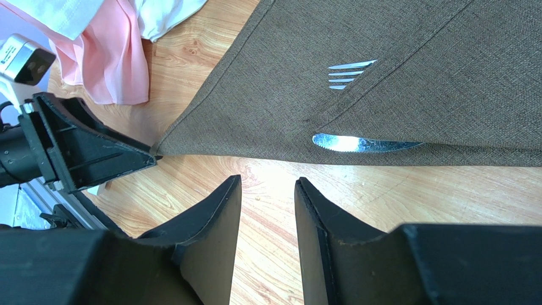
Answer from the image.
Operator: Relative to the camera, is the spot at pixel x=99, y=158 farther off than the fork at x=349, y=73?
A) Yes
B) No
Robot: A
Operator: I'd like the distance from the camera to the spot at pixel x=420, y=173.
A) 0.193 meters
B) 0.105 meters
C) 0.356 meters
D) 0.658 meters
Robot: A
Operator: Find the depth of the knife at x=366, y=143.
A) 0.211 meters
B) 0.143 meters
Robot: A
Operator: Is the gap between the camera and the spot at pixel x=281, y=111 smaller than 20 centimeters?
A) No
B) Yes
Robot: A
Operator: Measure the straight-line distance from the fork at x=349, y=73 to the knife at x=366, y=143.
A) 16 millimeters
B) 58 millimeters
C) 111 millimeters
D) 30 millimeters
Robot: B
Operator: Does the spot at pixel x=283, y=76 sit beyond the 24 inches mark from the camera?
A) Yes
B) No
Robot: B
